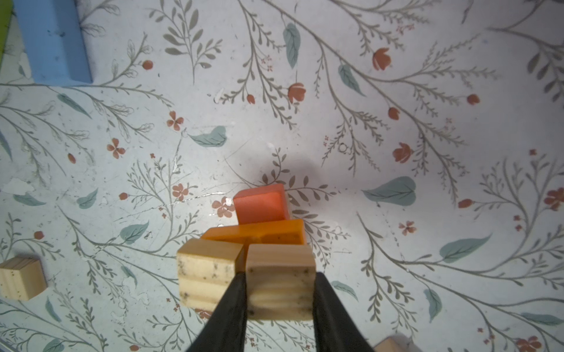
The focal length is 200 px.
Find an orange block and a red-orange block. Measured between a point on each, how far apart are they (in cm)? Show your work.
Orange block: pixel (259, 233), depth ≈ 10.4 cm
Red-orange block: pixel (262, 202), depth ≈ 11.4 cm
Difference across the image ≈ 1.4 cm
Depth difference = 11.4 − 10.4 = 1.0 cm
Distance = √(difference across the image² + depth difference²) = √(1.4² + 1.0²) = 1.7 cm
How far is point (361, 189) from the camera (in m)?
0.14
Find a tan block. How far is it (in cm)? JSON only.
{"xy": [207, 271], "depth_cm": 9.2}
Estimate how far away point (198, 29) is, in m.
0.13
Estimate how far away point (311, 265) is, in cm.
8.3
